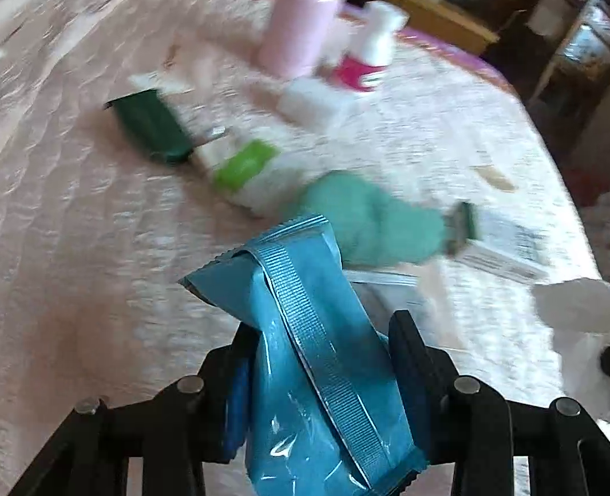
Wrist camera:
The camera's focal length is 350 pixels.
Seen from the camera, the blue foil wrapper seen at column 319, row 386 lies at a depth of 100 mm.
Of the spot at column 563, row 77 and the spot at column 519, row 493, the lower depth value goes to the spot at column 519, row 493.
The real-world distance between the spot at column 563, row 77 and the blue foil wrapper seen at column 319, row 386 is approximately 1613 mm.
